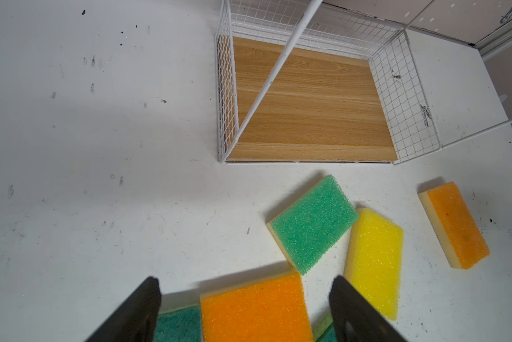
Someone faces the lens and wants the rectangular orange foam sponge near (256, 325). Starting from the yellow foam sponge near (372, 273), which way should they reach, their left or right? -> Right
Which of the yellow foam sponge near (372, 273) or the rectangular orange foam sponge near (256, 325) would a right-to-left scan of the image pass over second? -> The rectangular orange foam sponge
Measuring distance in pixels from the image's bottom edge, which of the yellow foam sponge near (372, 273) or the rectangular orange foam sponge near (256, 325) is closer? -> The rectangular orange foam sponge
